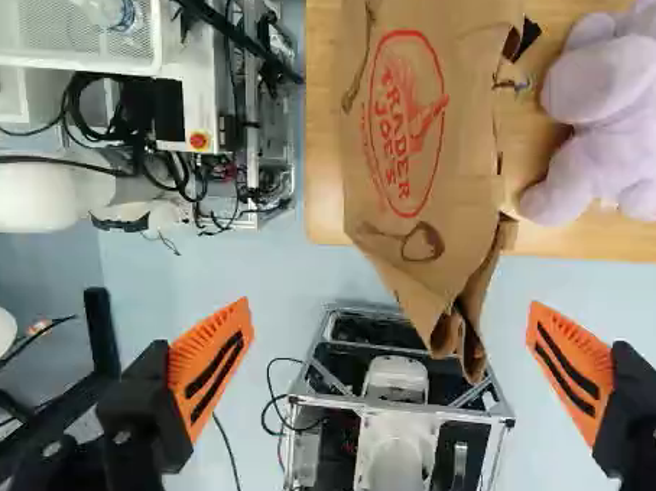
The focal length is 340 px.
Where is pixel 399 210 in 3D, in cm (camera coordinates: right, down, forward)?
(8.0, -3.9, 37.9)

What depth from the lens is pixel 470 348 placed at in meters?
0.242

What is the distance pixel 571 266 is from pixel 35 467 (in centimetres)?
146.1

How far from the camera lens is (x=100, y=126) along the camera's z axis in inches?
34.84

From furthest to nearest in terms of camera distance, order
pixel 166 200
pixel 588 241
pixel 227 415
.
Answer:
1. pixel 227 415
2. pixel 166 200
3. pixel 588 241

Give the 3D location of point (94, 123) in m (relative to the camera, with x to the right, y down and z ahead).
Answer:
(-0.518, -0.277, 0.872)

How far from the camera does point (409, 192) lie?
13.87 inches

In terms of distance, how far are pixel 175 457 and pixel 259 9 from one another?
3.047 ft

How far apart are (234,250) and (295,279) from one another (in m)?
0.252

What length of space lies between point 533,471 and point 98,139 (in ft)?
6.468

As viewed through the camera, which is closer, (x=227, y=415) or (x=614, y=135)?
(x=614, y=135)

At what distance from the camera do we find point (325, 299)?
1.392 metres

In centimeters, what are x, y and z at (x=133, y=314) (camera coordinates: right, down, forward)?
(-77.2, 27.7, 157.1)

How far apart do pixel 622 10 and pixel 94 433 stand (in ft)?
7.592

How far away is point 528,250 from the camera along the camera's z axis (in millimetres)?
523

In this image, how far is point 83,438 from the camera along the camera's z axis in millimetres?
1799

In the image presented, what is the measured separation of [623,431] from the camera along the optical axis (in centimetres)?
9.8

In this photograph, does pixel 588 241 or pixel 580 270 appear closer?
pixel 588 241

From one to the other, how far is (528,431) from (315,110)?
159.9 centimetres

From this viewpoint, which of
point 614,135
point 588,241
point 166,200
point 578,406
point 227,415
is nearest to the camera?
point 578,406

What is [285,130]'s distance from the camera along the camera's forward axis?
1.151 metres

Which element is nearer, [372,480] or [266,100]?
[372,480]

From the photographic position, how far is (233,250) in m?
1.401
